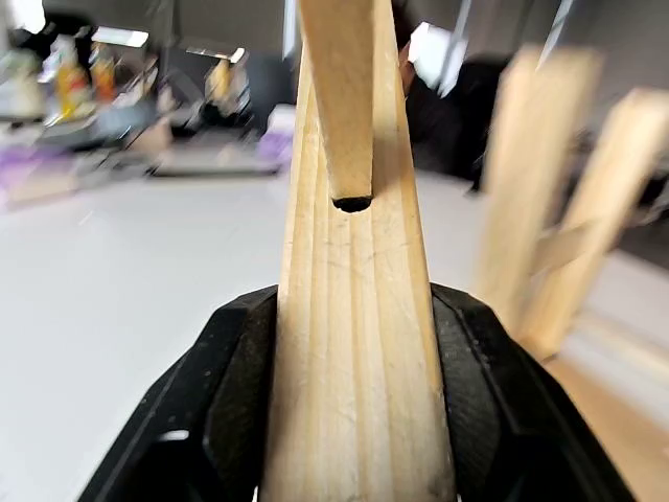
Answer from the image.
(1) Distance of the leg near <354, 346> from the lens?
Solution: 75 mm.
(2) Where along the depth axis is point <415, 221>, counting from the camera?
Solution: 89 mm.
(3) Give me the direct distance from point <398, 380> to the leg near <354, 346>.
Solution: 12 mm.
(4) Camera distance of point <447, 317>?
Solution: 73 mm.
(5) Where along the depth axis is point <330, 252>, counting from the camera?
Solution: 87 mm.
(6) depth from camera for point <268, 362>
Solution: 77 mm.
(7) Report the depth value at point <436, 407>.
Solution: 68 mm.
